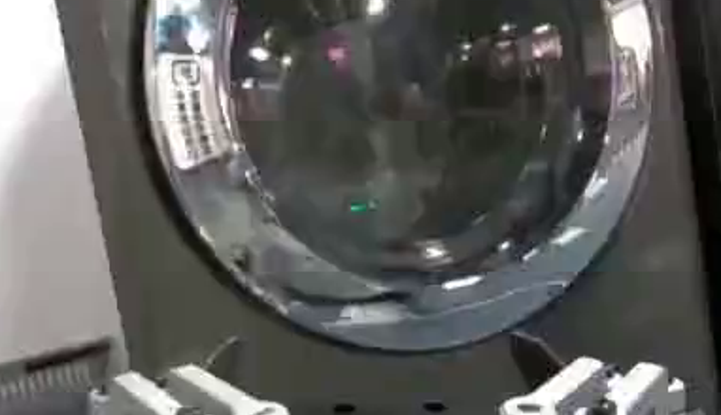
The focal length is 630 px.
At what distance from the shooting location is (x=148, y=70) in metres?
0.598

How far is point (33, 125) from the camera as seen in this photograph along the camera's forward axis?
1456 millimetres

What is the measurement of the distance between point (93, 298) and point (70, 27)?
1042mm

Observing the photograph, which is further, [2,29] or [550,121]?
[2,29]

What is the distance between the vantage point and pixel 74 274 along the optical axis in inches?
58.58

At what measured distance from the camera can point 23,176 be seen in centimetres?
145.1

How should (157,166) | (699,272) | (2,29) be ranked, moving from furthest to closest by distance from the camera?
(2,29)
(699,272)
(157,166)

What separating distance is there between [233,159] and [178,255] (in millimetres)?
111

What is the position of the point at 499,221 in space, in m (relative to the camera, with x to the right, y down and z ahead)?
(0.155, 0.016, 0.701)

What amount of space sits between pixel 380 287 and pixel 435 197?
0.435ft

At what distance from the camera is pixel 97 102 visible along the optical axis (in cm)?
61.5

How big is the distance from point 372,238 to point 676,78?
1.481 feet

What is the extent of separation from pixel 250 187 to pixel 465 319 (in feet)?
0.855

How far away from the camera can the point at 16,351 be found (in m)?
1.450

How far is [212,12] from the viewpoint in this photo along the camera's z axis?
24.18 inches

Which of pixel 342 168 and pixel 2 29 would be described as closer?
pixel 342 168

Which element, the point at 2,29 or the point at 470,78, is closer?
the point at 470,78

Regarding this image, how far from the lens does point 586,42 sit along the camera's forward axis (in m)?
0.690

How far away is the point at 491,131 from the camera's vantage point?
720 mm

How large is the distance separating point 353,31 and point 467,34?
0.432ft

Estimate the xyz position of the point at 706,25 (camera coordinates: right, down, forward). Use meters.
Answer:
(0.444, -0.234, 0.800)

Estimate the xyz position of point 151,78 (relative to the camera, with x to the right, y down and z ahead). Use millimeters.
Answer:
(-203, -126, 602)

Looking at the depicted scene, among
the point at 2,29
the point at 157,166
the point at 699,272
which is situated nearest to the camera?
the point at 157,166
